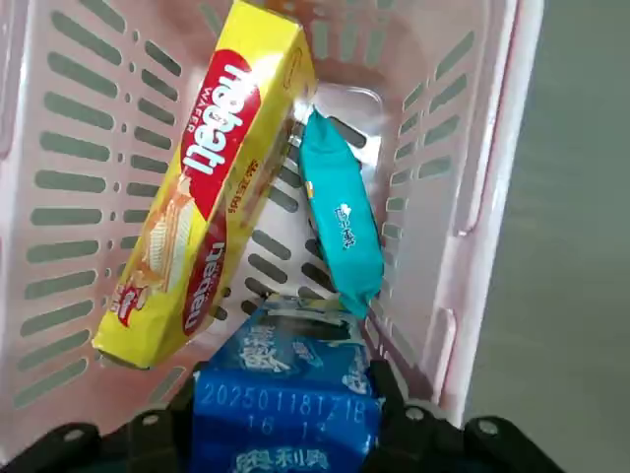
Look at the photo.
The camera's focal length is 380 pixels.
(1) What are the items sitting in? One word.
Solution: Basket
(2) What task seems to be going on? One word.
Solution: Picking
(3) please estimate depth for the spot at pixel [324, 419]
Use centimetres. Roughly is fine.
Solution: About 11 cm
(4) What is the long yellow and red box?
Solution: A box of Nabati wafers
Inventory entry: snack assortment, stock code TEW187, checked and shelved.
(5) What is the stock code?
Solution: TEW187
